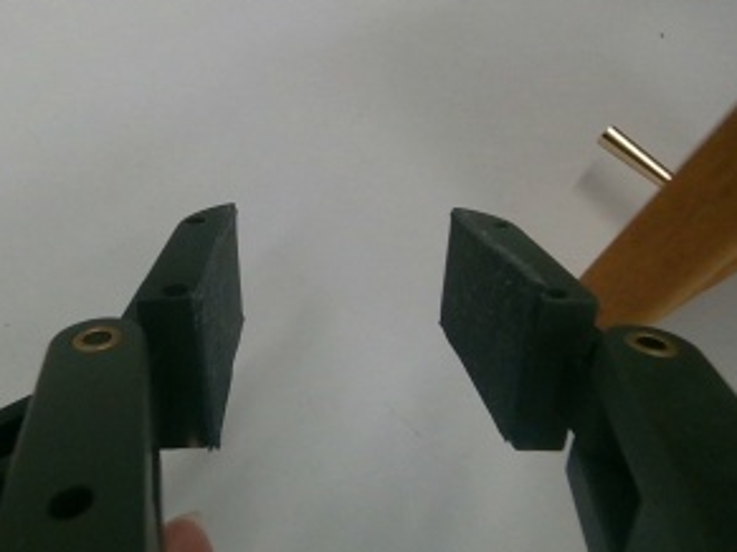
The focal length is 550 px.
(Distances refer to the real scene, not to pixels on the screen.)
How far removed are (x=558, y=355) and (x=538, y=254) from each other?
0.018 meters

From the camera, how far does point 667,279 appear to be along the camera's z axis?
5.76 inches

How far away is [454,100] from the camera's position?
0.226m

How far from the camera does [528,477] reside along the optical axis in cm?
14.8

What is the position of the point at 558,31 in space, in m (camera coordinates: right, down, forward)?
(0.091, -0.118, 0.275)

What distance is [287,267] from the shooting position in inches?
6.38

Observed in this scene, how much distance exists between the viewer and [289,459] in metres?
0.133

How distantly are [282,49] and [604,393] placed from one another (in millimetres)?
189

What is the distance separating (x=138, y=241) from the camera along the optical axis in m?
0.152

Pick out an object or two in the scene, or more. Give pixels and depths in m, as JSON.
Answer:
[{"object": "small brass pin", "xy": [636, 155], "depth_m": 0.228}]

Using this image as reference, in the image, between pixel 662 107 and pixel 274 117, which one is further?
pixel 662 107

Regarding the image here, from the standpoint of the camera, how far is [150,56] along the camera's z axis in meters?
0.194

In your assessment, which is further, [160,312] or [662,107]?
[662,107]

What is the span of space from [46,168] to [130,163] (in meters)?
0.025

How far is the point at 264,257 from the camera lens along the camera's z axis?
0.162m

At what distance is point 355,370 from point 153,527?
10.2cm

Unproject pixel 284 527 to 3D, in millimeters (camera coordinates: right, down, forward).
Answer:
(-19, 57, 124)

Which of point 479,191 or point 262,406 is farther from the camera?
point 479,191
